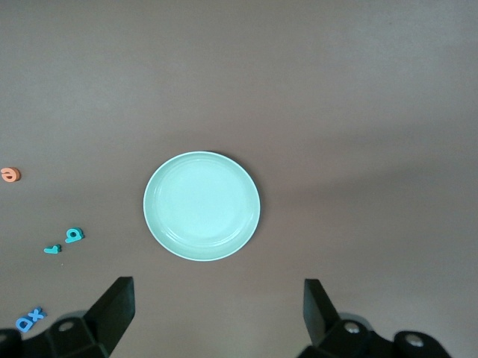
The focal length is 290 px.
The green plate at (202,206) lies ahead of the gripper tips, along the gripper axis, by 0.349 m.
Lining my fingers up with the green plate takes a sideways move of 0.053 m left.
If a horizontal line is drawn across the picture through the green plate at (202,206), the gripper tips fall below it.
